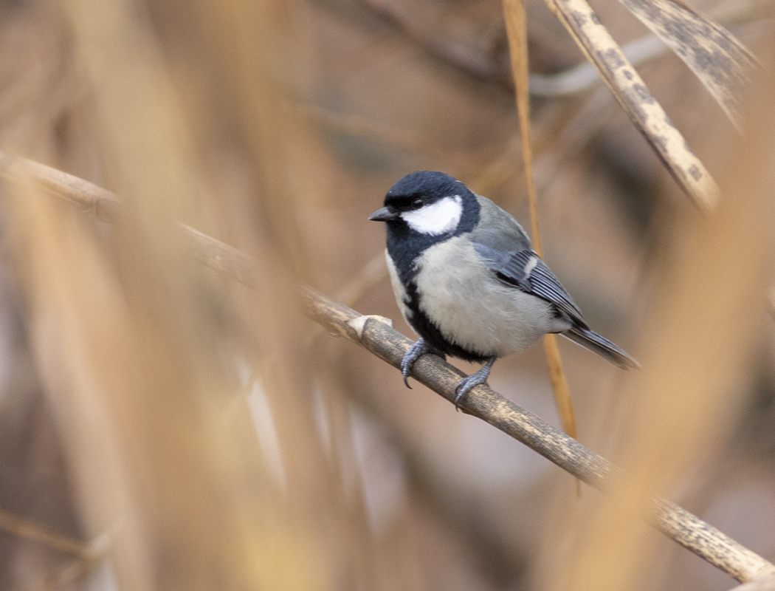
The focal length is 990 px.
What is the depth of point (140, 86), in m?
0.185
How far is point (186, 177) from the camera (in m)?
0.184
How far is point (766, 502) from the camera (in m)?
0.528
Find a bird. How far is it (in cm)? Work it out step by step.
Pixel: (473, 280)
Edges: (384, 199), (638, 366)
Apparent size = sqrt((638 - 384)^2 + (366 - 199)^2) = 304 px
True size: about 12.0 cm
Depth = focal length * true size / apparent size = 990 * 12.0 / 304 = 39.1 cm
